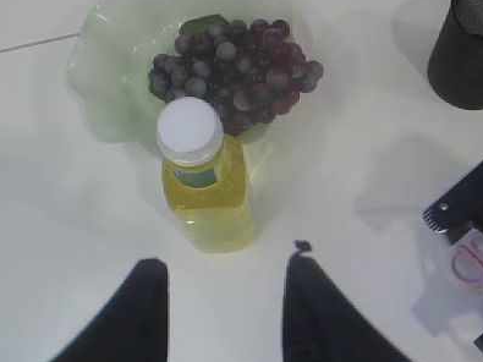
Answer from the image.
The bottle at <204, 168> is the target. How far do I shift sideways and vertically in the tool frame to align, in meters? 0.011m left and 0.079m down
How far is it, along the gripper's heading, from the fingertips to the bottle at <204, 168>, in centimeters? 25.7cm
